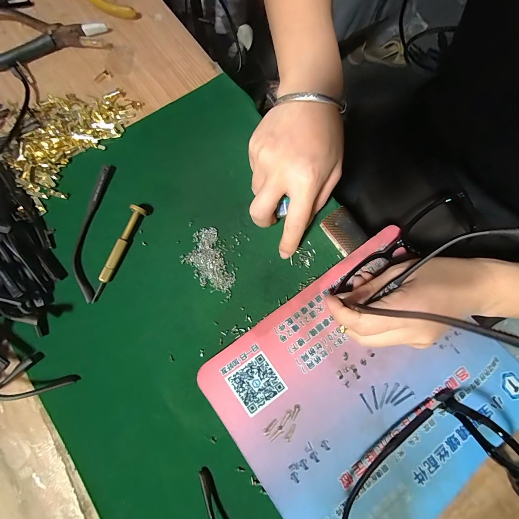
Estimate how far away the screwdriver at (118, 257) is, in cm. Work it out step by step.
Opposite edges: (138, 205), (95, 301)
Actual size across the line of sight: about 9.6 cm
Size in pixels = sqrt((138 - 95)^2 + (301 - 205)^2) = 105 px
Focal length: about 260 px
Depth = focal length * actual size / size in pixels = 260 * 9.6 / 105 = 23.8 cm
